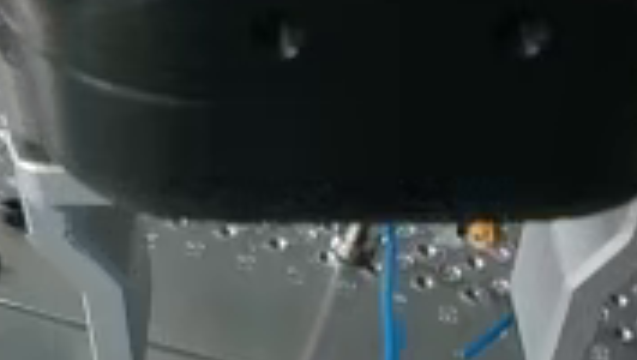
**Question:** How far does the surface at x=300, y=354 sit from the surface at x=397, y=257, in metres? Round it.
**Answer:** 0.07

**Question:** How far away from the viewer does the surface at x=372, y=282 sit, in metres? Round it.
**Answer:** 0.42

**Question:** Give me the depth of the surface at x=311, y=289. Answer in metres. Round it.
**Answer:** 0.41

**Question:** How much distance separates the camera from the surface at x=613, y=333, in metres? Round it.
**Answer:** 0.43

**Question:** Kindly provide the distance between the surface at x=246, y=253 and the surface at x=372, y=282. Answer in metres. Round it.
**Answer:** 0.05

